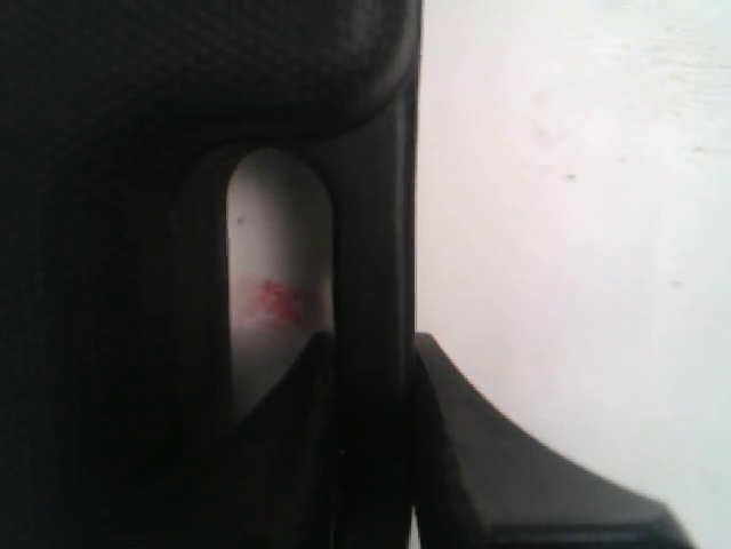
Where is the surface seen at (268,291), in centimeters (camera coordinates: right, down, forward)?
(-2.4, 1.0, 14.0)

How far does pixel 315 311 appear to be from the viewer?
14.0 centimetres

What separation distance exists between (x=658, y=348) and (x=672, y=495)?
41mm

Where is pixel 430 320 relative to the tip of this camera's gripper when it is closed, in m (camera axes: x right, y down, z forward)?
(0.015, -0.016, 0.020)

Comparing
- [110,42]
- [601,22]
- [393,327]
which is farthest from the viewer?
[601,22]

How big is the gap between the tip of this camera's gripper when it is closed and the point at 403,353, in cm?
2.9

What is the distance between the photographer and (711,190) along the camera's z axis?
13.3 centimetres

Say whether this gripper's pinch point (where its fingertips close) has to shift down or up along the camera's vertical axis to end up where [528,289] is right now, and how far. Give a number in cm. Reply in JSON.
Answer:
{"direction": "up", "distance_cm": 2.4}

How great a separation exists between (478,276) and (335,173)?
6.2 centimetres

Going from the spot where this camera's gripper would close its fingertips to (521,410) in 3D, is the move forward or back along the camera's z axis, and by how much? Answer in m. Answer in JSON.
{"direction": "forward", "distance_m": 0.024}

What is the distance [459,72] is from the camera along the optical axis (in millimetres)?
129

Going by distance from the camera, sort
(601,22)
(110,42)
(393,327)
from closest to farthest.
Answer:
(110,42) < (393,327) < (601,22)

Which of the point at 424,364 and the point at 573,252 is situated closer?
the point at 424,364

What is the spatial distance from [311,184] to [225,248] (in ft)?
0.083

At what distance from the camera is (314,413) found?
3.27 inches

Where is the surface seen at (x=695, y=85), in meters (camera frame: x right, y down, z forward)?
(0.075, -0.038, 0.129)

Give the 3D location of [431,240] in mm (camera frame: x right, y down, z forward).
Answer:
(16, -3, 136)

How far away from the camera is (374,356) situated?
95 millimetres

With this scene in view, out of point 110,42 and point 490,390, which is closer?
point 110,42

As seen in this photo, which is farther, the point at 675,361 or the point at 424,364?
the point at 675,361

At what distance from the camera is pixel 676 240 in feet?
0.444

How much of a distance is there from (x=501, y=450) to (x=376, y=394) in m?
0.028

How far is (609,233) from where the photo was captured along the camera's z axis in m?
0.135

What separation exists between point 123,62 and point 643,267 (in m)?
0.121

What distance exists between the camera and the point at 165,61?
0.232 ft

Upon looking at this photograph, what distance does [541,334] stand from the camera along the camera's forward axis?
0.140 m

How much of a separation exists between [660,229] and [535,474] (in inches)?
3.62
